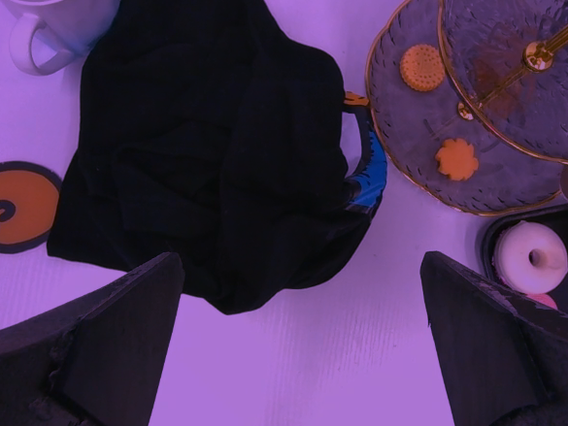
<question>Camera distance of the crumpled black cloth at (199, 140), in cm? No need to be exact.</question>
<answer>About 35 cm.</answer>
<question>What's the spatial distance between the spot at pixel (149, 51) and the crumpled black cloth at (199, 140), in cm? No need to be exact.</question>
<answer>About 11 cm.</answer>
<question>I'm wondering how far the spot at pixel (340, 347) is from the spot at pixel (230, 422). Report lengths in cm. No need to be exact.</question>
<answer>About 12 cm.</answer>
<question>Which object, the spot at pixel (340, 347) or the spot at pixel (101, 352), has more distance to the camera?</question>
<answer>The spot at pixel (340, 347).</answer>
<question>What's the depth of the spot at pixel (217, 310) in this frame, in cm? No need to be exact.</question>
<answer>About 35 cm.</answer>
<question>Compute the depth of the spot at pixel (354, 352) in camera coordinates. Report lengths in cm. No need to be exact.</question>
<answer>About 39 cm.</answer>
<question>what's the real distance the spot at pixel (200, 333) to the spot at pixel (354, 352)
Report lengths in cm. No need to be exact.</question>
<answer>About 14 cm.</answer>
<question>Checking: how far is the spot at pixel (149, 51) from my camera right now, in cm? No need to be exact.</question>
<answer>About 39 cm.</answer>
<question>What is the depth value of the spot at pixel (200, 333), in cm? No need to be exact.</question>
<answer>About 38 cm.</answer>
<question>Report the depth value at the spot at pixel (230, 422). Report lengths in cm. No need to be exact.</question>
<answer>About 37 cm.</answer>
